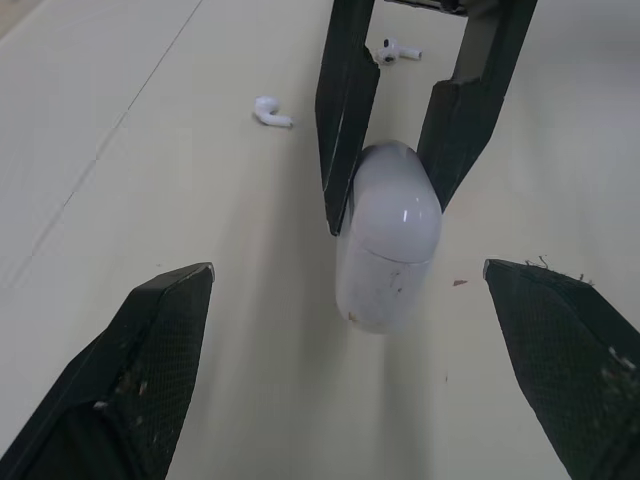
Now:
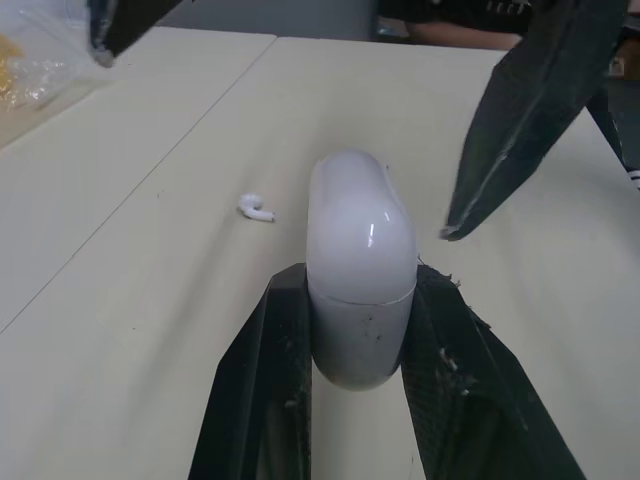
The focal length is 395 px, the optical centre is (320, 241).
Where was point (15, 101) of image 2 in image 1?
out of view
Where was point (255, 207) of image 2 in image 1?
[271, 112]
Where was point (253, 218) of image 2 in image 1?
[269, 124]
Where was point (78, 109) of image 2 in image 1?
out of view
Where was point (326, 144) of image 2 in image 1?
hidden
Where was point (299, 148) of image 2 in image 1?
[315, 36]
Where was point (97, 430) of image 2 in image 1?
hidden
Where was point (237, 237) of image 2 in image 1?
[254, 147]
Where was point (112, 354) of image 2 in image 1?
[140, 277]
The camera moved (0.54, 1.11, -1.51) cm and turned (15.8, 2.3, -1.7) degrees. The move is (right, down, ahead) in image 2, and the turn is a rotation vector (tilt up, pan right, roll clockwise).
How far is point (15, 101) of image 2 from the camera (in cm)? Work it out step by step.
Same point in image 1: out of view, so can't triangulate
Depth: about 41.2 cm
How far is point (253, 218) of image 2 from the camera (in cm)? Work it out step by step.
Same point in image 1: (269, 124)
Lens distortion: small
Without the rotation = (269, 124) rotated by (-15.8, -2.3, 1.7) degrees = (257, 234)
Shift in y = 234 - 218 = 16 px
Pixels from centre = 234 - 241 = -7 px
Depth = (focal length * move down - pixels from centre * move ahead) / shift = (395 * 1.11 - (-7) * (-1.51)) / 16 = (438.45 - 10.57) / 16 = 427.88 / 16 = 26.7 cm
